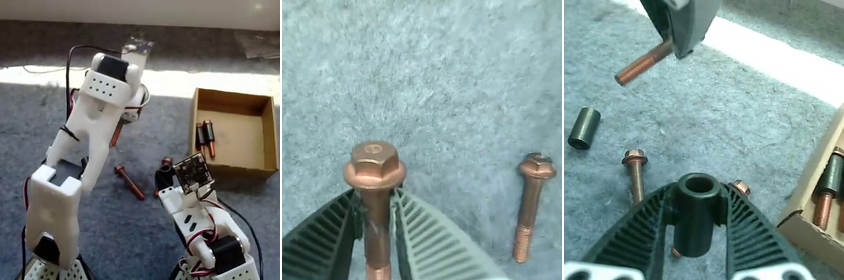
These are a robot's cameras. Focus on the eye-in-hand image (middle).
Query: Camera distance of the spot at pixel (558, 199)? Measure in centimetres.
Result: Close to 21.8 centimeters.
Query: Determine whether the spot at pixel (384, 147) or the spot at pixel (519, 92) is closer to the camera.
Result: That's the spot at pixel (384, 147).
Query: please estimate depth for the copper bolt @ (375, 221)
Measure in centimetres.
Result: 12.0 centimeters, roughly.
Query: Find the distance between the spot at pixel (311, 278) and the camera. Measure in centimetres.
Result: Its depth is about 8.1 centimeters.
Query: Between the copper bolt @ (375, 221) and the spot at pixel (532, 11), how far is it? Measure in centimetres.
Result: They're about 13.5 centimeters apart.
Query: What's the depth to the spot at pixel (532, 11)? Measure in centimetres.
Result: Maybe 18.1 centimeters.
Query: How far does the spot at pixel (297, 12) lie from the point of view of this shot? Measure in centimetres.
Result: 17.1 centimeters.
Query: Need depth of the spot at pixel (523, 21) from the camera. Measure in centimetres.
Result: About 18.2 centimeters.
